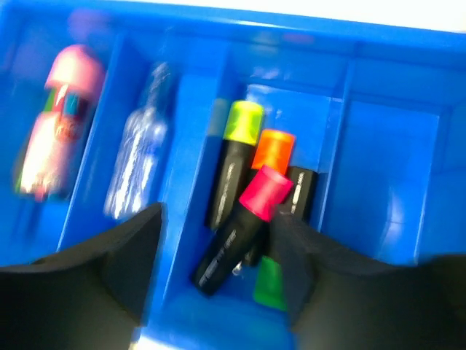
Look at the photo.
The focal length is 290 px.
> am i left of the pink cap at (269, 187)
yes
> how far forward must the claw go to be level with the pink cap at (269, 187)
approx. 1.5 inches
